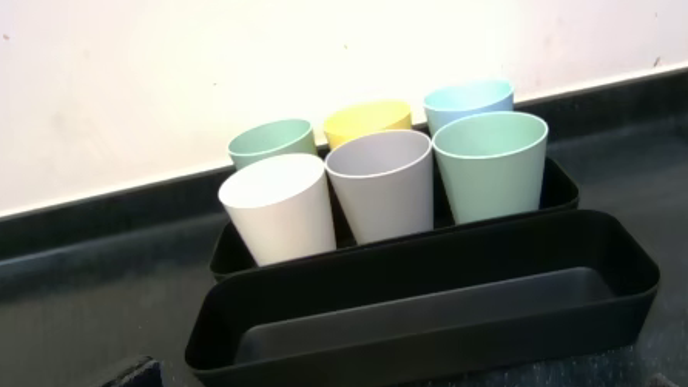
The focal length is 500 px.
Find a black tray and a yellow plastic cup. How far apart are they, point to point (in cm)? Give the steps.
Black tray: pixel (514, 292), depth ≈ 33.6 cm
Yellow plastic cup: pixel (370, 117), depth ≈ 45.4 cm
Offset across the image ≈ 17.6 cm
Depth offset = 45.4 - 33.6 = 11.8 cm
Total distance = sqrt(offset across the image^2 + depth offset^2) = sqrt(17.6^2 + 11.8^2) = 21.2 cm
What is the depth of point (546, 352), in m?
0.278
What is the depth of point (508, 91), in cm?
40.7
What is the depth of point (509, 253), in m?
0.336
